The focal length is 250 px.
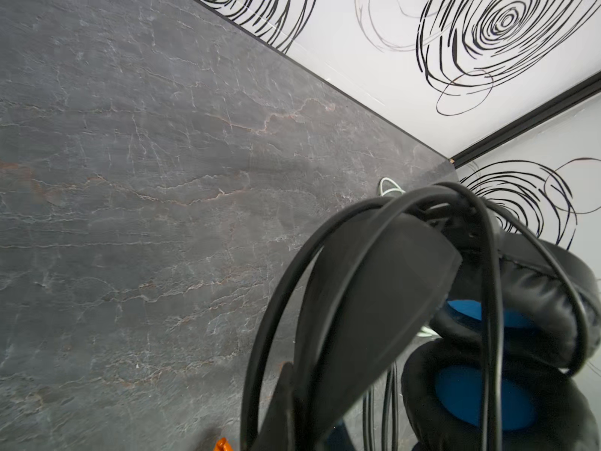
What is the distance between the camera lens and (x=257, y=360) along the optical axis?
9.4cm

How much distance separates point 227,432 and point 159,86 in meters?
0.313

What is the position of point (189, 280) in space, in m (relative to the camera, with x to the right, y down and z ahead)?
(-0.097, 0.045, 0.221)

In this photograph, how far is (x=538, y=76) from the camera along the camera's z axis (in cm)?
55.8

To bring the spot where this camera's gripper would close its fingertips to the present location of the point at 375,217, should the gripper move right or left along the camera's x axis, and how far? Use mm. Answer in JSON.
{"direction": "right", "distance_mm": 26}

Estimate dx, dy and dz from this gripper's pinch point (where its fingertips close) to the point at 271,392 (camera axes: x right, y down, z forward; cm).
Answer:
(-2.7, 9.1, 13.5)

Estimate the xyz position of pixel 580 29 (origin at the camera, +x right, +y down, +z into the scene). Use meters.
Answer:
(0.529, -0.346, 0.474)

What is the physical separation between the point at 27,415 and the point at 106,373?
38mm

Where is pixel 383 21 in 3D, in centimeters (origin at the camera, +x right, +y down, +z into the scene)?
(14.4, -32.9, 43.9)

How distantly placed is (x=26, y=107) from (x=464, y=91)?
73.0 centimetres

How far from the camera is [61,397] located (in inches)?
6.15

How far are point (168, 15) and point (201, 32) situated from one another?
0.126 feet

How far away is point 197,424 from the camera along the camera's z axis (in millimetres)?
189

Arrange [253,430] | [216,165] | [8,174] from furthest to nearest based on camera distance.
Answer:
[216,165]
[8,174]
[253,430]

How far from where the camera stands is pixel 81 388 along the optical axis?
0.162 meters

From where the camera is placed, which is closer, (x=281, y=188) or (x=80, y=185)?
(x=80, y=185)

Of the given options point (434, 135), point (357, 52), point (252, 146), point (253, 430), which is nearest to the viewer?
point (253, 430)

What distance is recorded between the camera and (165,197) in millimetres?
235

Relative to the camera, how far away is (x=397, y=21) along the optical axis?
0.441 metres

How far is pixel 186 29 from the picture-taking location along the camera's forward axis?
32.2 centimetres

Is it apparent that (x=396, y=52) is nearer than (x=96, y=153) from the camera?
No

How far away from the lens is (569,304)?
0.122 m

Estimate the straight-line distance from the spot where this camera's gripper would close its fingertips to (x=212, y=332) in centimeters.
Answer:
15.0

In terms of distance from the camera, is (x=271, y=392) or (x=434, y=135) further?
(x=434, y=135)

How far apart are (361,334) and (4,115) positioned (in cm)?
28.3

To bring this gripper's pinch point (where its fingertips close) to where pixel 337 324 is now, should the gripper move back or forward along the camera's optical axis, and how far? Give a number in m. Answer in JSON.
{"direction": "back", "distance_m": 0.020}

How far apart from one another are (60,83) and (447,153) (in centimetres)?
86.4
